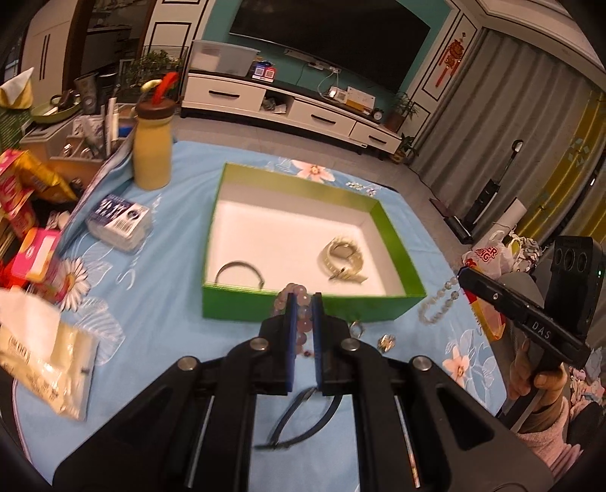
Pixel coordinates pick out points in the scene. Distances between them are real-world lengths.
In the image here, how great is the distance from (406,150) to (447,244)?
1.360m

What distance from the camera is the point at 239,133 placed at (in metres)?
1.540

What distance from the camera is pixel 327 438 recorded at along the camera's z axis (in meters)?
0.176

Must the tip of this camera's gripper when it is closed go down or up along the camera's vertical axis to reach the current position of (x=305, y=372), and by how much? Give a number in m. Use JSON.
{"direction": "down", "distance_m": 0.110}

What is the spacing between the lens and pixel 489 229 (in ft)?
5.606

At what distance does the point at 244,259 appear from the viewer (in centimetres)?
29.7

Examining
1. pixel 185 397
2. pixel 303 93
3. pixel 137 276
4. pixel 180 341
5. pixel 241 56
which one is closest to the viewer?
pixel 185 397

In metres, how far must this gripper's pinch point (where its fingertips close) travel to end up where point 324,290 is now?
0.189

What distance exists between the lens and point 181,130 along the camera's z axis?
1307 millimetres

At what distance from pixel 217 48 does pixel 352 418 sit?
187.8 centimetres

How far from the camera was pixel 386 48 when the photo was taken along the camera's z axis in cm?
148.3

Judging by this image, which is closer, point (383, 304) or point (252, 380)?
point (252, 380)

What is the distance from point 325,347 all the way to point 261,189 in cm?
30.7

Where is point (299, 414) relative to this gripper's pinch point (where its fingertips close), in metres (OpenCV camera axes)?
(-0.003, 0.144, 0.059)

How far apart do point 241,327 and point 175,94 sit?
1.888m

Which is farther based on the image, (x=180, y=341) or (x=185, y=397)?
(x=180, y=341)

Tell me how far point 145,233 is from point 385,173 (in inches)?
86.19

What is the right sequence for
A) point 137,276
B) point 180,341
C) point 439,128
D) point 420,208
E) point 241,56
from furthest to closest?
point 439,128 → point 420,208 → point 241,56 → point 137,276 → point 180,341

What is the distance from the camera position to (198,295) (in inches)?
9.45

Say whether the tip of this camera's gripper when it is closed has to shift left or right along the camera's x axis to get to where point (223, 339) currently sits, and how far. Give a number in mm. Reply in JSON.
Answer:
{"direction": "left", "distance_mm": 83}

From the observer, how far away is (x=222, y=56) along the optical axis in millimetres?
1173

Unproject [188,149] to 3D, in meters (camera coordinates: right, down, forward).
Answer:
(-0.238, -0.188, 0.413)

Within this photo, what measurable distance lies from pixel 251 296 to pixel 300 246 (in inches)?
6.52

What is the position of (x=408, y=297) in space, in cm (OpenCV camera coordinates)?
(13.0, 7.1, 26.1)

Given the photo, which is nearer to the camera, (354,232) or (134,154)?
(134,154)

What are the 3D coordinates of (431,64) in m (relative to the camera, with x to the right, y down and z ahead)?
(1.366, -1.879, 1.661)

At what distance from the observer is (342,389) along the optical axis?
63 mm
